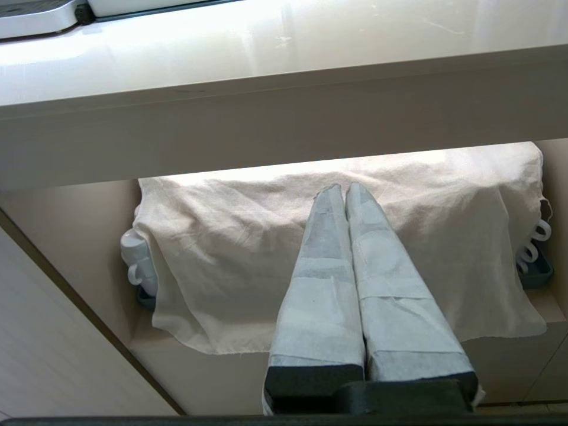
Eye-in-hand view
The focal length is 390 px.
Range to the draped cloth seen at x=228, y=254? I need it in cm. Approx. 70.0 cm
Taking depth into account, what's the distance between the draped cloth seen at x=228, y=254 and pixel x=55, y=183? I need it in cm. Approx. 30.6 cm
how far behind pixel x=49, y=324, depth-wise, is pixel x=102, y=387? I need it in cm. Approx. 16.9 cm
I need to know which of pixel x=3, y=213 and pixel x=163, y=319 is farther from the camera. Pixel x=163, y=319
Pixel x=113, y=82 vs pixel x=55, y=183, which is nearer the lens? Pixel x=113, y=82
Give me the range from the camera to pixel x=307, y=30. I need it in cm. Approx. 43.3 cm
